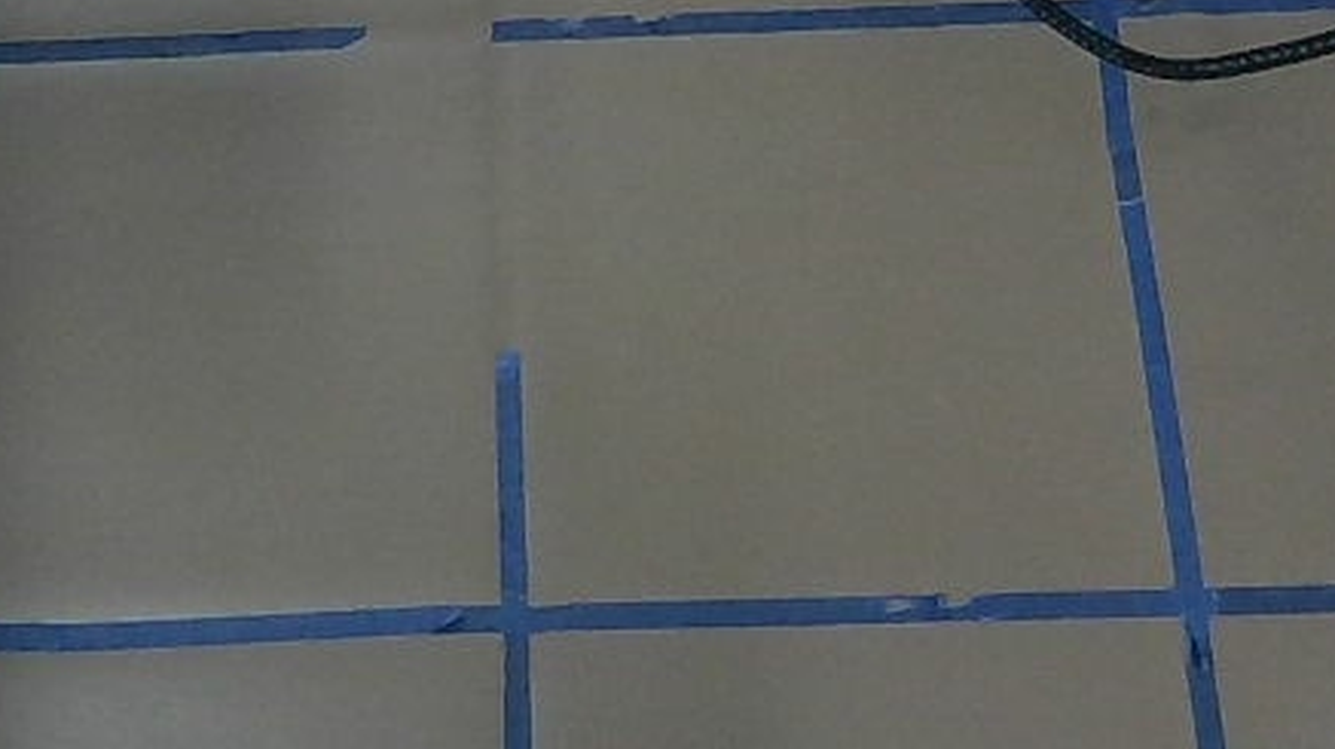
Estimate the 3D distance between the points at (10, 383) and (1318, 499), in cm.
49.6
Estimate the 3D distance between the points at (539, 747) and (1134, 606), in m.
0.222
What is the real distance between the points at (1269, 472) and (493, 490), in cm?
28.9
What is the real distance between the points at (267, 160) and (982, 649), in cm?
33.2
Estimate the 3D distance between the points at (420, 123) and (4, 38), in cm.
18.1
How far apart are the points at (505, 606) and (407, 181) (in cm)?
17.3
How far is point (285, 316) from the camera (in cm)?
83.9
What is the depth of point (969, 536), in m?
0.793
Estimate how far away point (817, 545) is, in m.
0.792
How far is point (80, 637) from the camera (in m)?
0.792
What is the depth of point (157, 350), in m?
0.835
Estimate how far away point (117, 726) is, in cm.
77.8
